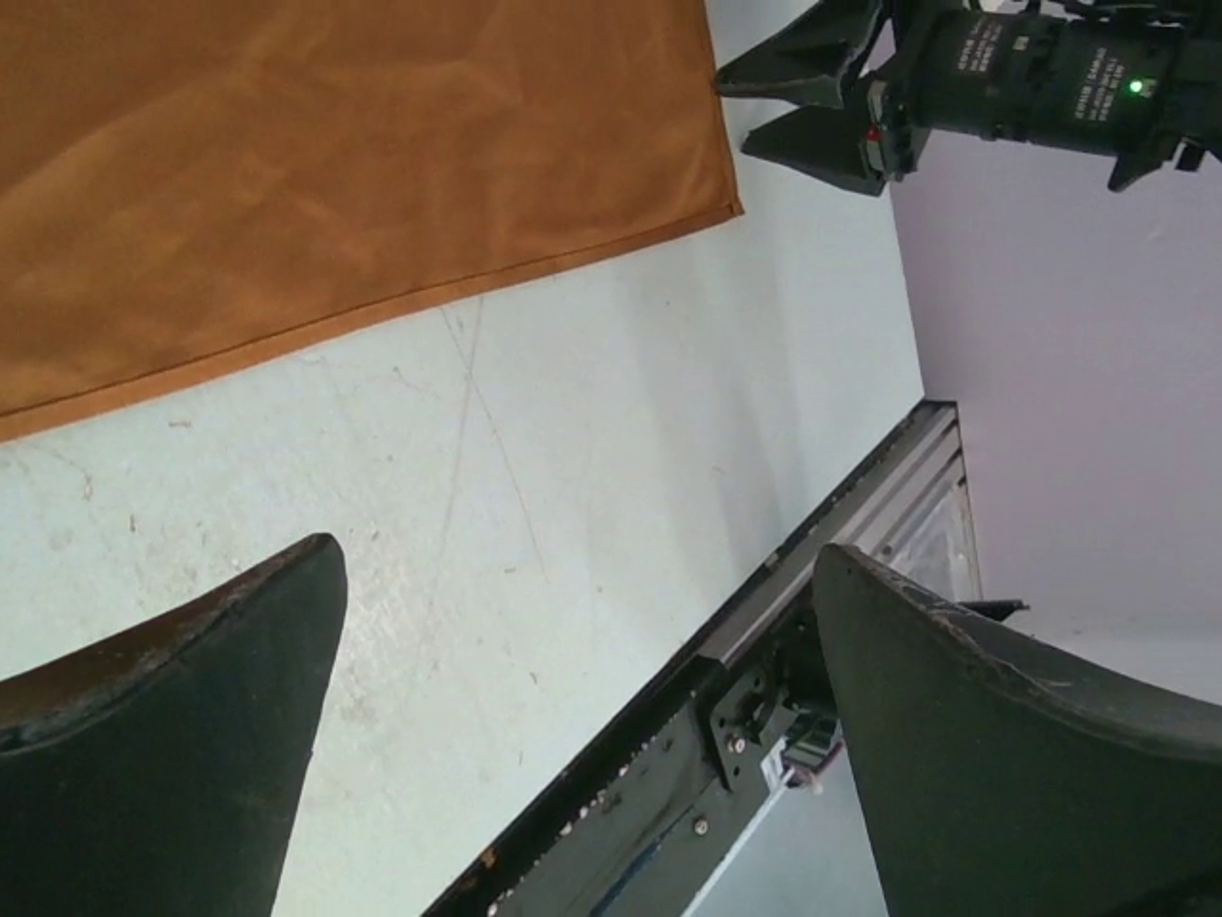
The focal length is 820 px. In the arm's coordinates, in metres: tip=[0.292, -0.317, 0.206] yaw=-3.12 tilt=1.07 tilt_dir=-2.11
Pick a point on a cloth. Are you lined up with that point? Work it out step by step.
Cloth: pixel (115, 191)
Spot straight below the gripper: (191, 497)
Gap right in the image ~ -0.024 m
Gap up in the image ~ 0.102 m
Image right, in the arm's axes = (cos(yaw), sin(yaw)) = (cos(-3.12), sin(-3.12)) = (-1.000, -0.022)
Image up, in the arm's axes = (-sin(yaw), cos(yaw)) = (0.022, -1.000)
Move = gap right * image right + gap up * image up = -0.024 * (-1.000, -0.022) + 0.102 * (0.022, -1.000) = (0.026, -0.101) m
Target = tip + move = (0.292, -0.317) + (0.026, -0.101) = (0.318, -0.418) m
Length of the move = sqrt(0.026**2 + (-0.101)**2) = 0.104 m
Lined up (within 0.02 m)? 0.104 >= 0.02, so no
